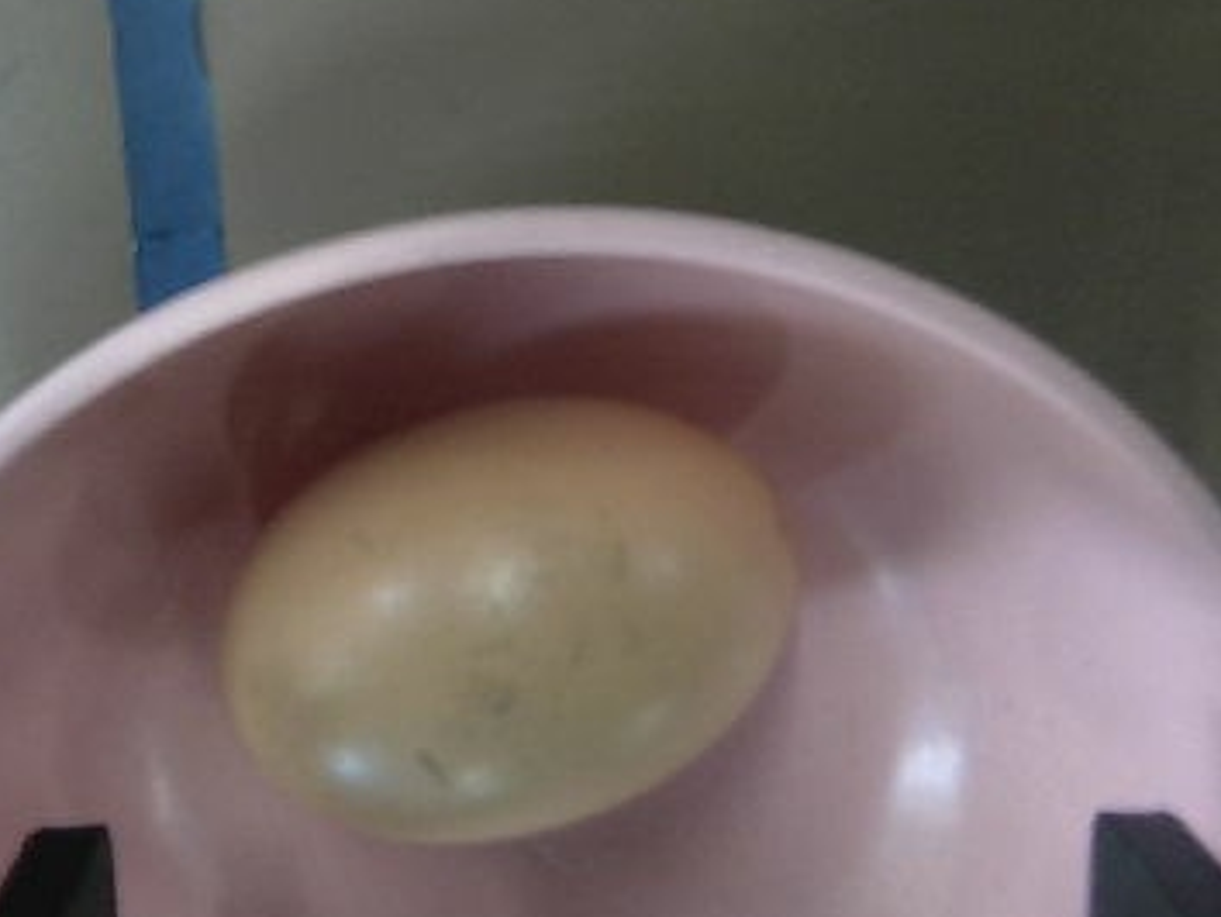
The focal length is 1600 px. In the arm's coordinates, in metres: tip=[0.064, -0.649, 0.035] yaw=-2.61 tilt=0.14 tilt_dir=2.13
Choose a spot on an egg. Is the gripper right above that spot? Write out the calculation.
Egg: pixel (519, 608)
Where the gripper would land: (586, 845)
Gap right in the image ≈ -0.007 m
Gap up in the image ≈ 0.027 m
Image right, in the arm's axes = (cos(yaw), sin(yaw)) = (cos(-2.61), sin(-2.61)) = (-0.862, -0.507)
Image up, in the arm's axes = (-sin(yaw), cos(yaw)) = (0.507, -0.862)
Move = gap right · image right + gap up · image up = -0.007 · (-0.862, -0.507) + 0.027 · (0.507, -0.862) = (0.020, -0.020) m
New position = tip + move = (0.064, -0.649) + (0.020, -0.020) = (0.084, -0.669) m
Distance to move = √(0.020² + (-0.020)²) = 0.028 m
Lined up (within 0.02 m)? 0.028 ≥ 0.02, so no
